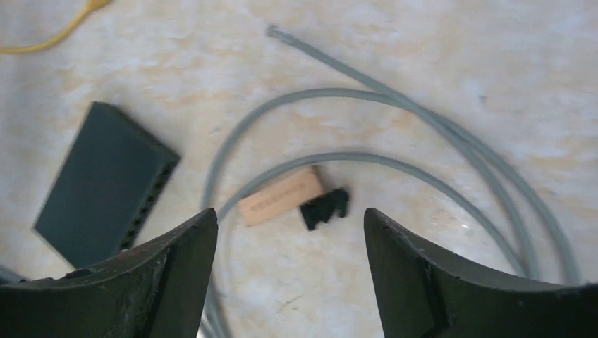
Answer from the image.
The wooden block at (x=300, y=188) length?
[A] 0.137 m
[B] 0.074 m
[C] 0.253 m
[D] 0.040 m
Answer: [B] 0.074 m
